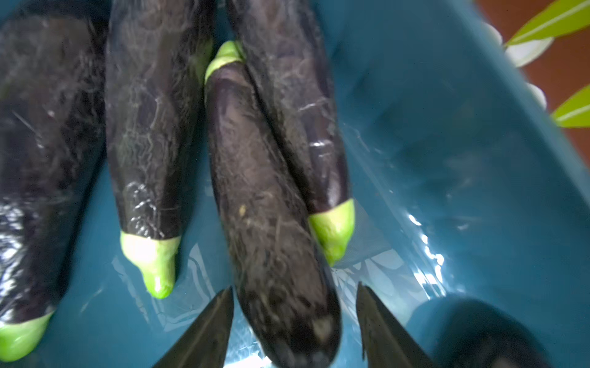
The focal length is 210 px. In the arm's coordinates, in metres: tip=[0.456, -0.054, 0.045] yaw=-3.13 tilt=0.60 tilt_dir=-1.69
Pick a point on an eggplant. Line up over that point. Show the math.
Eggplant: at (285, 289)
Going straight down, the gripper lands at: (294, 301)
Gap right in the image ≈ -0.005 m
Gap up in the image ≈ 0.012 m
Image right, in the arm's axes = (cos(yaw), sin(yaw)) = (cos(-3.13), sin(-3.13)) = (-1.000, -0.012)
Image up, in the arm's axes = (-sin(yaw), cos(yaw)) = (0.012, -1.000)
Move = gap right * image right + gap up * image up = -0.005 * (-1.000, -0.012) + 0.012 * (0.012, -1.000) = (0.005, -0.012) m
New position = tip + move = (0.456, -0.054) + (0.005, -0.012) = (0.461, -0.066) m
Length of the move = sqrt(0.005^2 + (-0.012)^2) = 0.013 m
Lined up before the move (within 0.02 m)? 0.013 < 0.02, so yes
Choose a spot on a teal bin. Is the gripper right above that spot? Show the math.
Teal bin: at (470, 249)
Going straight down, the gripper lands at: (294, 301)
Gap right in the image ≈ 0.097 m
Gap up in the image ≈ 0.020 m
Image right, in the arm's axes = (cos(yaw), sin(yaw)) = (cos(-3.13), sin(-3.13)) = (-1.000, -0.012)
Image up, in the arm's axes = (-sin(yaw), cos(yaw)) = (0.012, -1.000)
Move = gap right * image right + gap up * image up = 0.097 * (-1.000, -0.012) + 0.020 * (0.012, -1.000) = (-0.097, -0.021) m
New position = tip + move = (0.456, -0.054) + (-0.097, -0.021) = (0.359, -0.075) m
Length of the move = sqrt((-0.097)^2 + (-0.021)^2) = 0.099 m
Lined up (within 0.02 m)? 0.099 >= 0.02, so no
